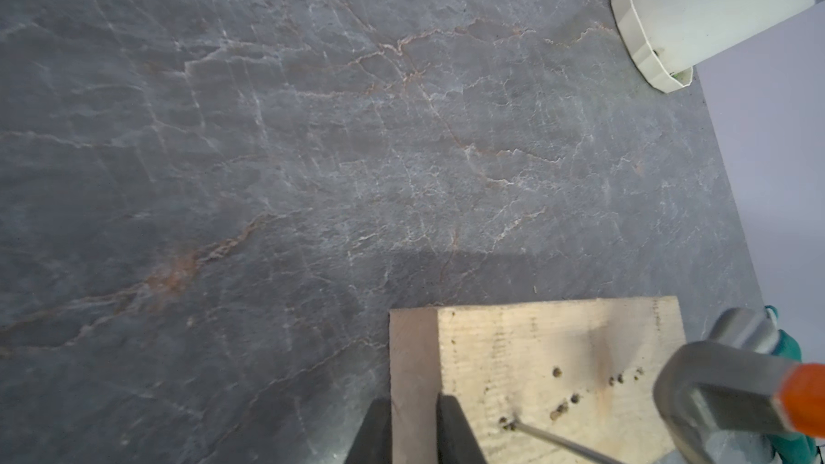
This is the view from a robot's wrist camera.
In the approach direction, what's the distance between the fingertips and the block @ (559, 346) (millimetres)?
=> Roughly 35 millimetres.
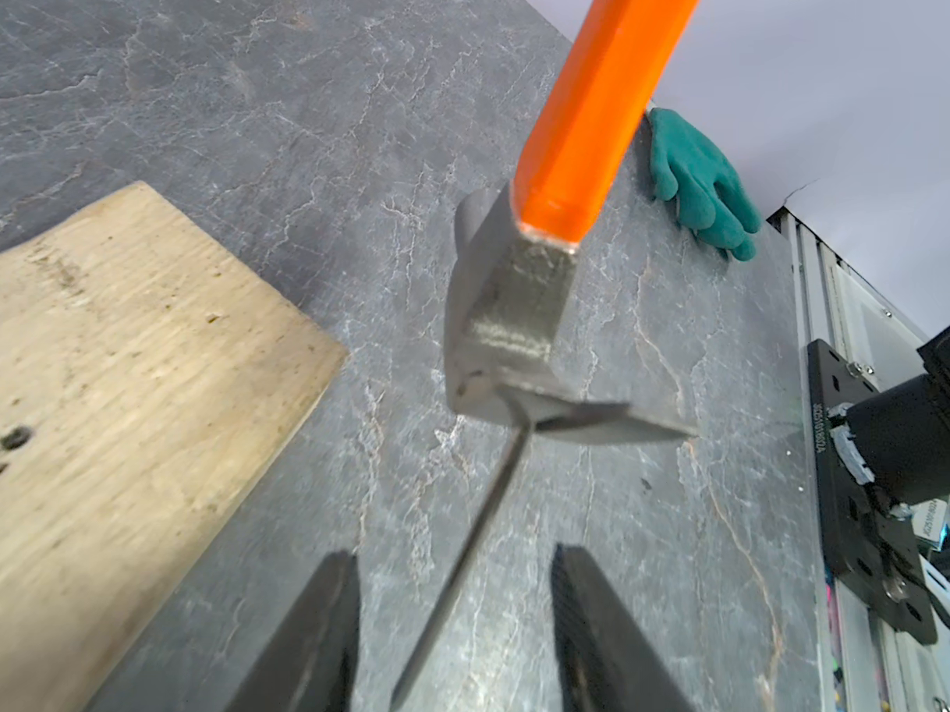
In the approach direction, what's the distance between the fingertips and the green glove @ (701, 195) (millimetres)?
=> Roughly 327 millimetres.
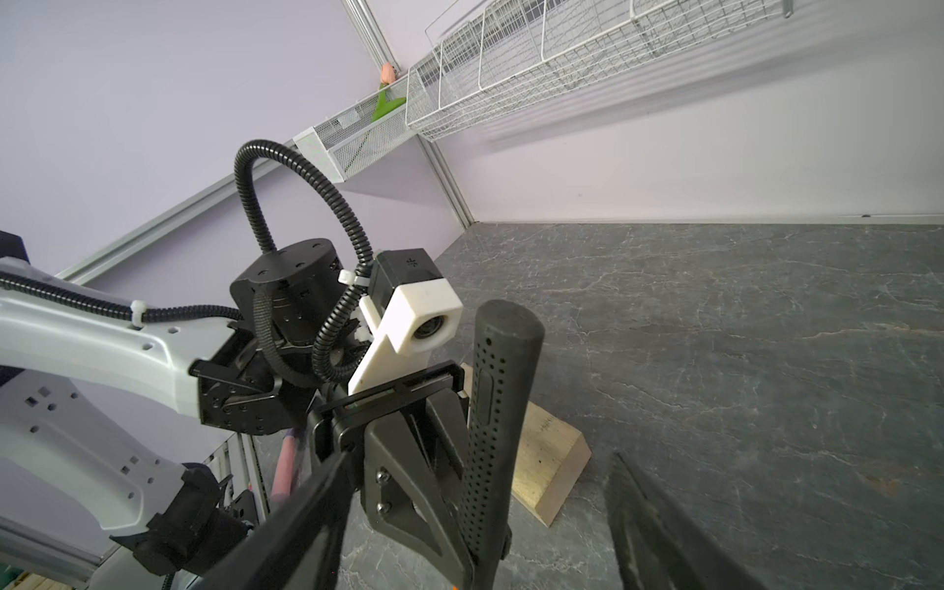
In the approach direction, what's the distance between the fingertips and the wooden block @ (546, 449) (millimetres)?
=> Roughly 165 millimetres.
